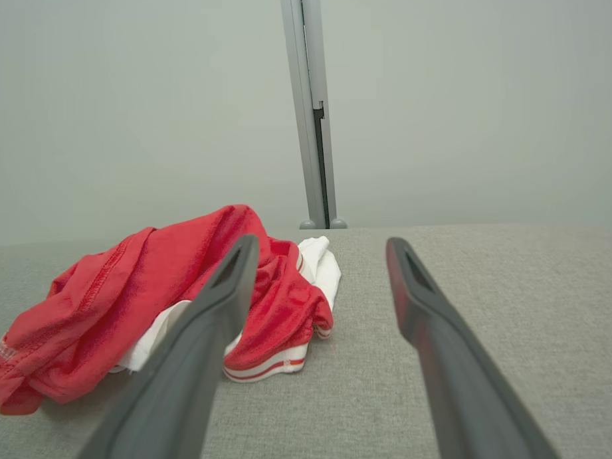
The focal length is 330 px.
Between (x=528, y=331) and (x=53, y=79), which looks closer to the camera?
(x=528, y=331)

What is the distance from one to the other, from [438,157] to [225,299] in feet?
2.11

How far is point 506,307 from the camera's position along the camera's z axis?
0.26 metres

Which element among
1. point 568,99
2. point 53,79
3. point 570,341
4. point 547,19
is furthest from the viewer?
point 53,79

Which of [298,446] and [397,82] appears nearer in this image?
[298,446]

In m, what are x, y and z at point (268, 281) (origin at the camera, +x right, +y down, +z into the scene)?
(-0.028, 0.040, 0.251)

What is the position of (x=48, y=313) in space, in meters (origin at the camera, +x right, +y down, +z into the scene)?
(-0.149, 0.049, 0.193)

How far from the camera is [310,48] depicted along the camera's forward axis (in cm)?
59.5

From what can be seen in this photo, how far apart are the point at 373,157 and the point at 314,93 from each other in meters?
0.17

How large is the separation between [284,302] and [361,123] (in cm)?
49.4

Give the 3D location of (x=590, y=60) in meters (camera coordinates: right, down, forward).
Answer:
(0.488, -0.291, 0.508)

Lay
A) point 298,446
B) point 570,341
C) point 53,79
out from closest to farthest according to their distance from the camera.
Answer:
point 298,446, point 570,341, point 53,79

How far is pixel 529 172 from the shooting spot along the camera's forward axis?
611mm

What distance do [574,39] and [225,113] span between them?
25.38 inches

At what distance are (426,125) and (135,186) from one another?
26.33 inches

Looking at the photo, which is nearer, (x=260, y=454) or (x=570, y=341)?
(x=260, y=454)

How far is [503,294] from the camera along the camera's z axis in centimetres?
27.8

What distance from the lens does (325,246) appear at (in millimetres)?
346

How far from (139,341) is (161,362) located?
0.573 feet

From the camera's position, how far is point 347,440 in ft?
0.61

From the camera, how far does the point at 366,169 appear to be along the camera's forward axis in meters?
0.67

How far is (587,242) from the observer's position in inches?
13.52

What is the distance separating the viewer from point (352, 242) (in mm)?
402
